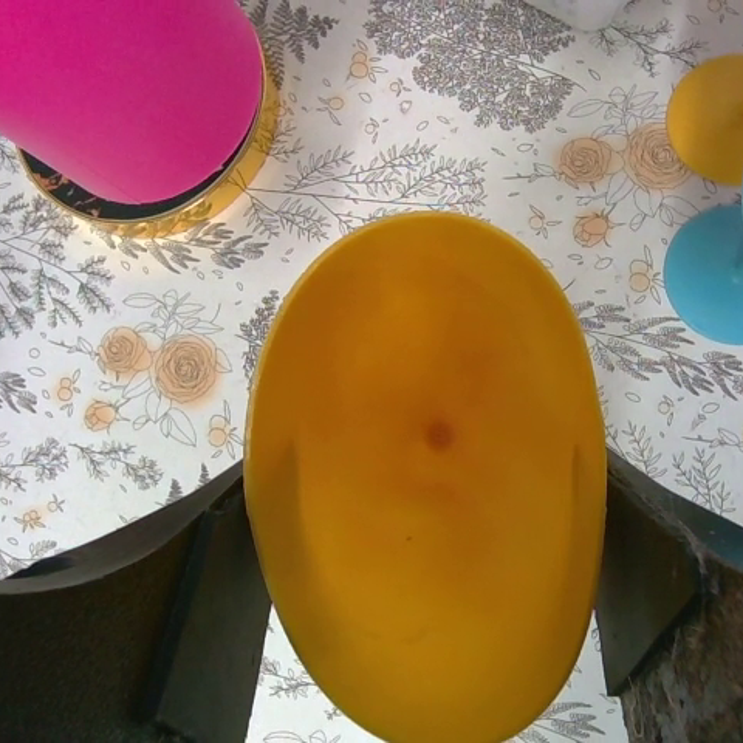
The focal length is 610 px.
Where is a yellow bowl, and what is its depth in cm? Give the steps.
Location: (426, 463)
Endpoints: (245, 477), (604, 477)
Size in pixels = 604 − 245 = 359 px
Physical size ≈ 6.4 cm
Distance from the camera = focal length × physical size / size in pixels = 610 × 6.4 / 359 = 10.9 cm
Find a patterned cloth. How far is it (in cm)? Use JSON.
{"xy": [96, 356], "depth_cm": 35.0}
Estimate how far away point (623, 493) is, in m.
0.109
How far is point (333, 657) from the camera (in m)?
0.109
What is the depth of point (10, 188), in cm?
36.8
